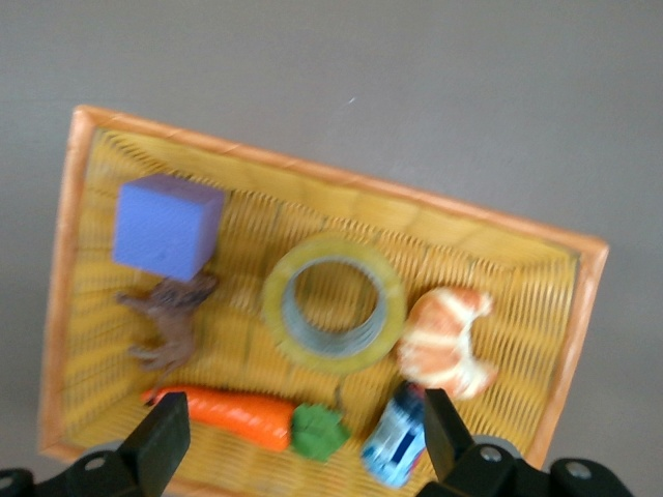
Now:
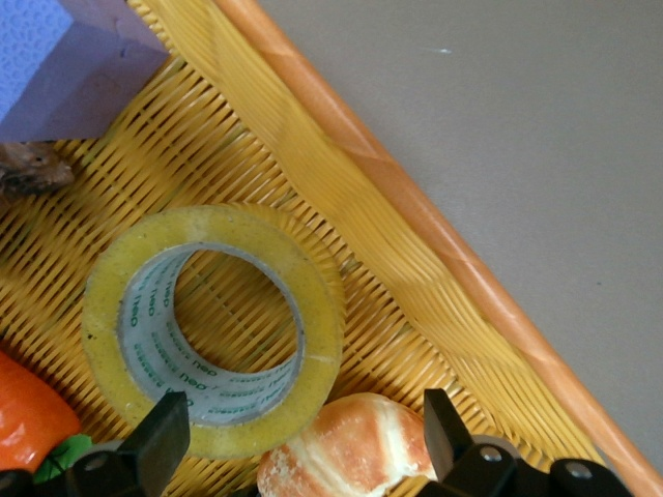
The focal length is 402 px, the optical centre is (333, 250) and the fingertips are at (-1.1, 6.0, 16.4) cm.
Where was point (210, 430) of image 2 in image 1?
[361, 352]
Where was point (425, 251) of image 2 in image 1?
[403, 202]
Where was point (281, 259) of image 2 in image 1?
[341, 250]
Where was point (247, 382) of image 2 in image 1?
[363, 327]
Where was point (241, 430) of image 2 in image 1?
[375, 342]
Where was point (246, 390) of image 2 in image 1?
[365, 330]
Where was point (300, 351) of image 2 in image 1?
[381, 290]
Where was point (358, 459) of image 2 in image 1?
[440, 322]
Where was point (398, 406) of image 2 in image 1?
[447, 287]
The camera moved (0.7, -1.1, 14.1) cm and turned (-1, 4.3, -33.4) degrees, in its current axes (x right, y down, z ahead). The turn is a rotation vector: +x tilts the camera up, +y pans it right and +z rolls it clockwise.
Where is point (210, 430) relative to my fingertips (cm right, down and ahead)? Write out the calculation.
Match in image 1: (361, 352)
Lens distortion: small
With the camera's turn undone = (361, 352) rotated by (1, -4.3, 33.4) degrees = (274, 335)
Parallax in y = 335 - 430 = -95 px
Pixels from centre = 335 - 250 = 85 px
Depth = (focal length * move down - pixels from centre * move ahead) / parallax = (402 * (-1.1) - 85 * 14.1) / (-95) = (-442.2 - 1198.5) / (-95) = -1640.7 / (-95) = 17.3 cm
Right of the camera = (x - centre x) * depth / focal length = (210 - 333) * 17.3 / 402 = -5.3 cm
Down from the camera = (y - centre y) * depth / focal length = (430 - 250) * 17.3 / 402 = 7.7 cm
Offset = (right, down, depth) - fingertips = (-5.3, 7.7, 17.3) - (-1.1, 6.0, 16.4) = (-4.2, 1.7, 0.9) cm
Would closing now pinch that exact spot? no
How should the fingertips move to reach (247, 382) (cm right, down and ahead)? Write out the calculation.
Match in image 1: (363, 327)
Lens distortion: small
With the camera's turn undone = (363, 327) rotated by (1, -4.3, 33.4) degrees = (289, 315)
Parallax in y = 315 - 382 = -67 px
Pixels from centre = 315 - 250 = 65 px
Depth = (focal length * move down - pixels from centre * move ahead) / parallax = (402 * (-1.1) - 65 * 14.1) / (-67) = (-442.2 - 916.5) / (-67) = -1358.7 / (-67) = 20.3 cm
Right of the camera = (x - centre x) * depth / focal length = (247 - 333) * 20.3 / 402 = -4.3 cm
Down from the camera = (y - centre y) * depth / focal length = (382 - 250) * 20.3 / 402 = 6.7 cm
Offset = (right, down, depth) - fingertips = (-4.3, 6.7, 20.3) - (-1.1, 6.0, 16.4) = (-3.2, 0.7, 3.9) cm
Would closing now pinch that exact spot? no
